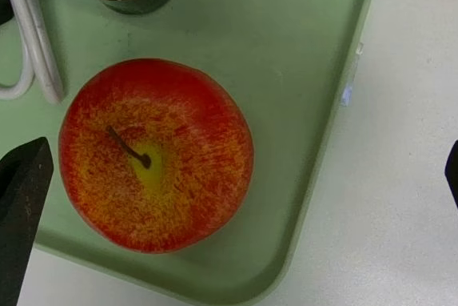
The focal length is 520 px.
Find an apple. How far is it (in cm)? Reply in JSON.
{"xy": [157, 151], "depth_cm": 19.6}
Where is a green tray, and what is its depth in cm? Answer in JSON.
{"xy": [260, 19], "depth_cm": 24.9}
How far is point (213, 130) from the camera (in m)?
0.187
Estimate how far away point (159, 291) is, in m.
0.256
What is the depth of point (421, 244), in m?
0.239
